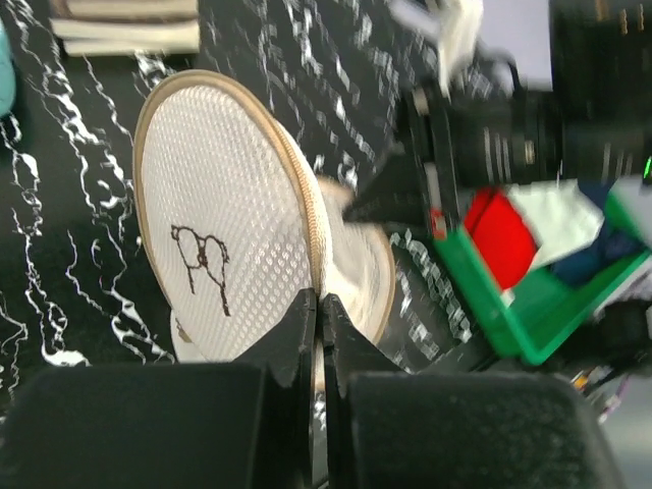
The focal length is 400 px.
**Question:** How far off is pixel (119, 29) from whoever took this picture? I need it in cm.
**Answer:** About 42.1 centimetres.

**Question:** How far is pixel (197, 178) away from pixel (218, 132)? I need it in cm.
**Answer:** About 3.1 centimetres.

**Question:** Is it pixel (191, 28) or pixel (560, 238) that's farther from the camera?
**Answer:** Pixel (560, 238).

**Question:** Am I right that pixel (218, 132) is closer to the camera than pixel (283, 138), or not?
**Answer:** No.

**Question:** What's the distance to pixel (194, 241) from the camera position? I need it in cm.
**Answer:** About 21.3 centimetres.

